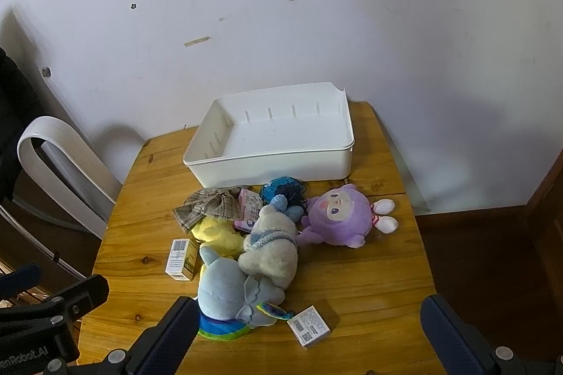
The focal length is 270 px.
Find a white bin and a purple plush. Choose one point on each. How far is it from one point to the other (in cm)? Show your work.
White bin: at (251, 138), depth: about 57.0 cm
Purple plush: at (339, 217), depth: about 36.4 cm
Offset across the image: about 24.7 cm
Depth offset = 57.0 - 36.4 = 20.6 cm
Straight-line distance = sqrt(offset across the image^2 + depth offset^2) = sqrt(24.7^2 + 20.6^2) = 32.2 cm
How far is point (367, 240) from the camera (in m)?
0.388
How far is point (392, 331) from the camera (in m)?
0.305
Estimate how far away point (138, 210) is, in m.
0.492
